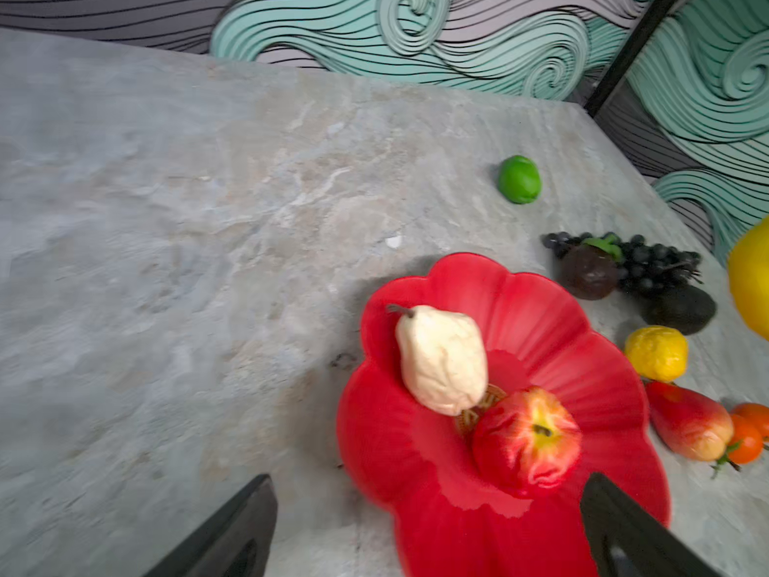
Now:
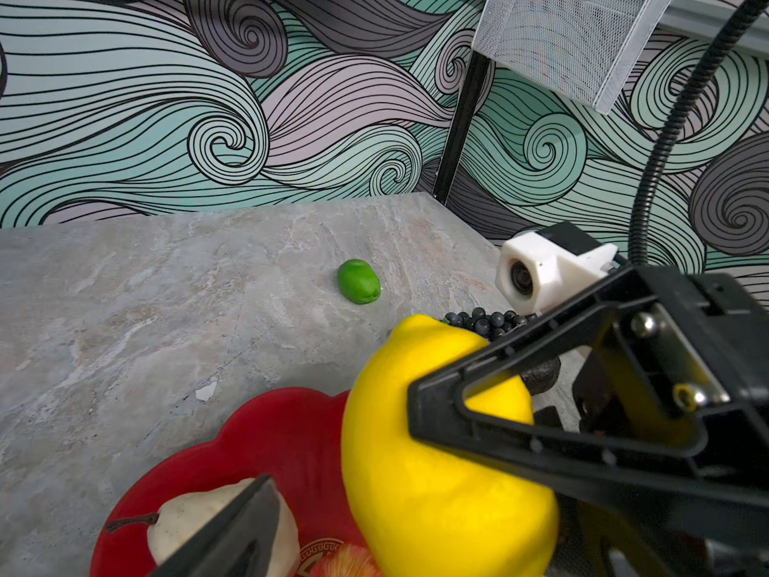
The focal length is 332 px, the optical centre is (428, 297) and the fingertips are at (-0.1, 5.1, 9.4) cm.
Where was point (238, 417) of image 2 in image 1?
[442, 264]
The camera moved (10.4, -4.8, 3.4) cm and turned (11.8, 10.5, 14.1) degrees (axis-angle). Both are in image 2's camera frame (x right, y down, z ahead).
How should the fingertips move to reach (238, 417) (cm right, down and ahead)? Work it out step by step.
Match in image 1: (442, 264)
Lens distortion: small
Without the rotation = (442, 264) rotated by (-11.8, -10.5, -14.1) degrees = (381, 337)
Shift in x = 381 − 238 = 143 px
Pixels from centre = 381 − 428 = -47 px
Depth = (focal length × move right − pixels from centre × move ahead) / shift = (332 × 10.4 − (-47) × 3.4) / 143 = (3452.8 − (-159.8)) / 143 = 3612.6 / 143 = 25.3 cm
Right of the camera ≈ -14.5 cm
Down from the camera ≈ 8.5 cm
From the fingertips = (right, down, depth) − fingertips = (-14.5, 8.5, 25.3) − (-0.1, 5.1, 9.4) = (-14.4, 3.4, 15.9) cm
Between the fingers? no
